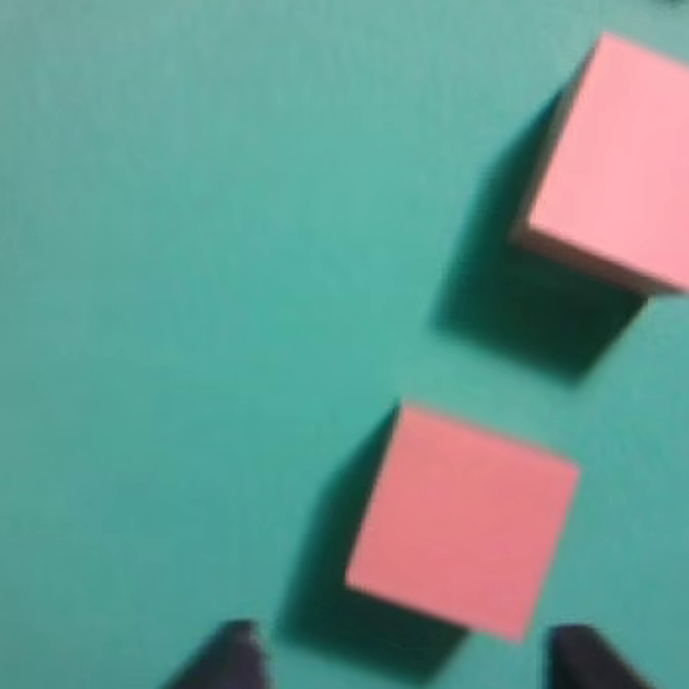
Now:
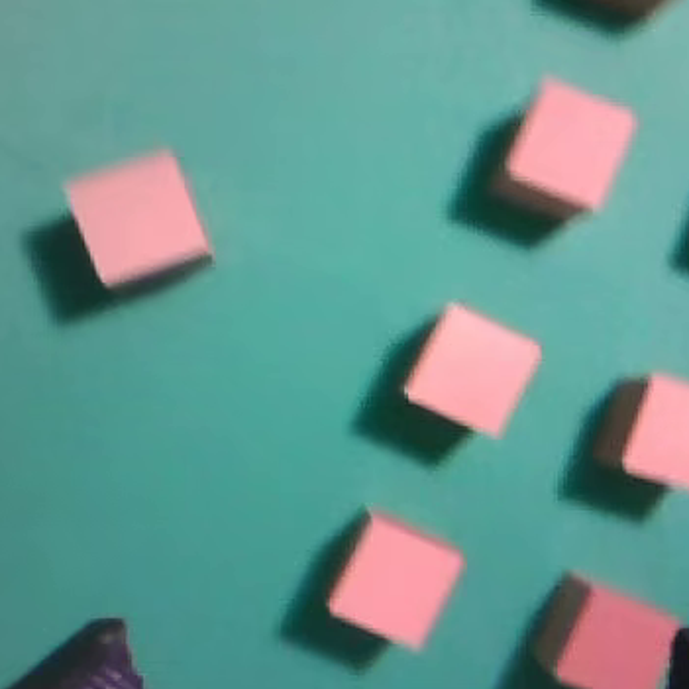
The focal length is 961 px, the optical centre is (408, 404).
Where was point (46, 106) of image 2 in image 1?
out of view
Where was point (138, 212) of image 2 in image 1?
out of view
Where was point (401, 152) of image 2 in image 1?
out of view
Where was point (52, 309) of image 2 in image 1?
out of view
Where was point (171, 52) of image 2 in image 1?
out of view
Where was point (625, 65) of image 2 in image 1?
out of view
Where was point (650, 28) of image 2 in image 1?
out of view
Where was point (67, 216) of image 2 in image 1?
out of view
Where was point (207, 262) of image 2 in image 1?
out of view
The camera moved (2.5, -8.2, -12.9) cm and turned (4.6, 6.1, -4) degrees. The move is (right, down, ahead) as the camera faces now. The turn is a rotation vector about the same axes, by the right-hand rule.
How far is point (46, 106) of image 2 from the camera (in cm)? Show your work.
Match in image 1: out of view, so can't triangulate
Estimated depth ≈ 32.6 cm
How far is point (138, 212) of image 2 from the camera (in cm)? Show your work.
Match in image 1: out of view, so can't triangulate
Estimated depth ≈ 29.4 cm
